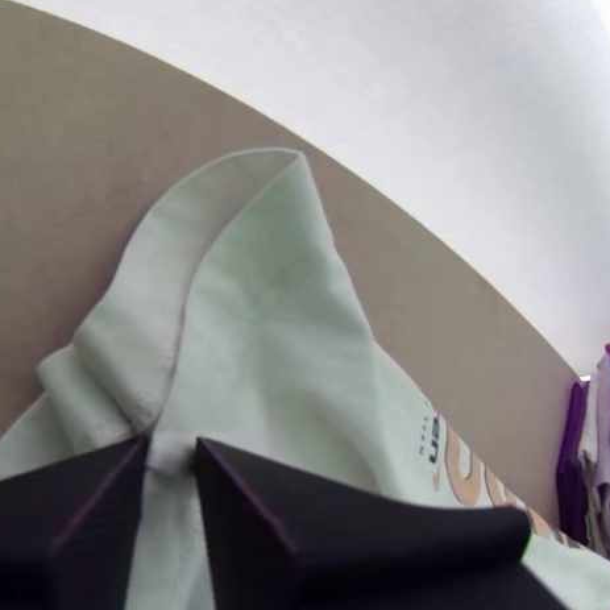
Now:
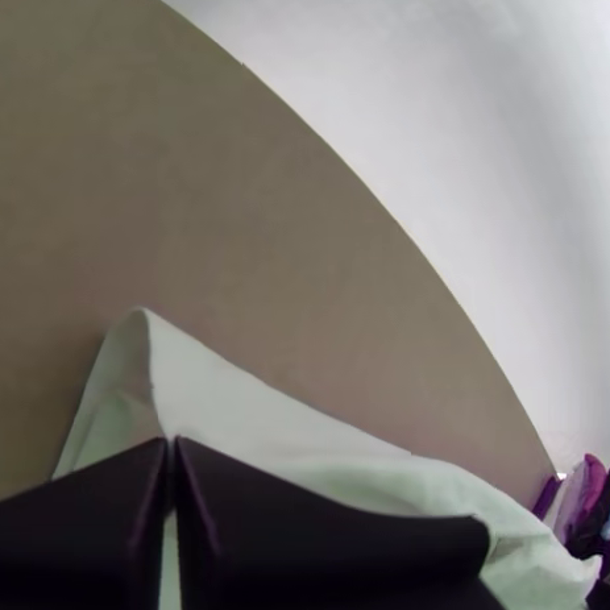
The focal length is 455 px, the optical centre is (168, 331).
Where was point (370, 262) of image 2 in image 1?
[155, 145]
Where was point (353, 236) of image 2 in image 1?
[105, 113]
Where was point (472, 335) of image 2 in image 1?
[409, 227]
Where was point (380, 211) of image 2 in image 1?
[159, 70]
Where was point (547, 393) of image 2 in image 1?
[542, 285]
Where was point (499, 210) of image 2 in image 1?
[381, 34]
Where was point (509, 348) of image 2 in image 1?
[474, 238]
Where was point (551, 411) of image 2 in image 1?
[553, 306]
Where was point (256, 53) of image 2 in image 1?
out of view
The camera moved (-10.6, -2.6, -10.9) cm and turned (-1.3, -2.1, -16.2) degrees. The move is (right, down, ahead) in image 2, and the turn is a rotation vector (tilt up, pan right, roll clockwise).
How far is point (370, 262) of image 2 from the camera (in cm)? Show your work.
Match in image 1: (155, 145)
Lens distortion: too large to triangulate
Estimated depth ≈ 26.4 cm
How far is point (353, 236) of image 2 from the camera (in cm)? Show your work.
Match in image 1: (105, 113)
Lens distortion: too large to triangulate
Estimated depth ≈ 25.6 cm
